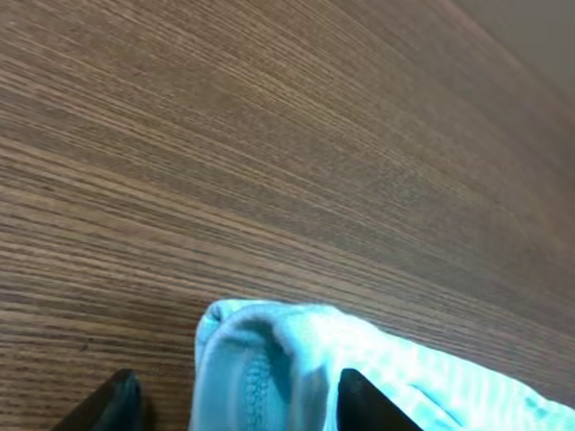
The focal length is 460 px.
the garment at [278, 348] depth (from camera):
0.114 meters
